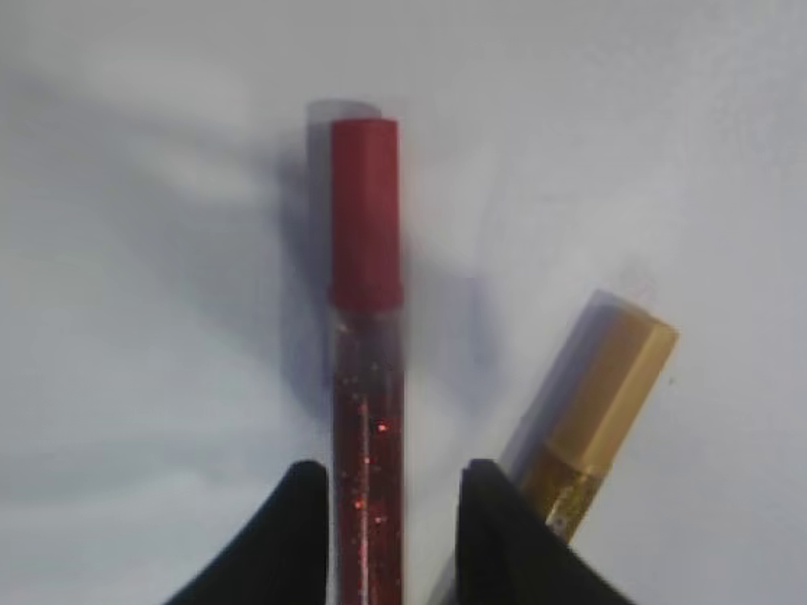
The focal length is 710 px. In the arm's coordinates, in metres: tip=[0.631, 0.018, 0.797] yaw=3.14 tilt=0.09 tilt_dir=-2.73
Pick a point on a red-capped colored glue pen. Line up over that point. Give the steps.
Red-capped colored glue pen: pixel (367, 293)
Where the gripper would land: (387, 474)
Error right in the image: about -0.003 m
Error up in the image: about 0.036 m
Image right, in the arm's axes = (cos(yaw), sin(yaw)) = (cos(3.14), sin(3.14)) = (-1.000, 0.002)
Image up, in the arm's axes = (-sin(yaw), cos(yaw)) = (-0.002, -1.000)
Move = error right * image right + error up * image up = -0.003 * (-1.000, 0.002) + 0.036 * (-0.002, -1.000) = (0.003, -0.036) m
New position = tip + move = (0.631, 0.018) + (0.003, -0.036) = (0.634, -0.018) m
Distance to move = sqrt(0.003^2 + (-0.036)^2) = 0.036 m
Lined up to begin with (within 0.02 m)? 0.036 >= 0.02, so no
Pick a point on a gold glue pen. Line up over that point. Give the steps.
Gold glue pen: pixel (570, 466)
Where the gripper would land: (387, 474)
Error right in the image: about 0.037 m
Error up in the image: about 0.000 m
Image right, in the arm's axes = (cos(yaw), sin(yaw)) = (cos(3.14), sin(3.14)) = (-1.000, 0.002)
Image up, in the arm's axes = (-sin(yaw), cos(yaw)) = (-0.002, -1.000)
Move = error right * image right + error up * image up = 0.037 * (-1.000, 0.002) + 0.000 * (-0.002, -1.000) = (-0.037, 0.000) m
New position = tip + move = (0.631, 0.018) + (-0.037, 0.000) = (0.594, 0.018) m
Distance to move = sqrt((-0.037)^2 + 0.000^2) = 0.037 m
Lined up to begin with (within 0.02 m)? 0.037 >= 0.02, so no
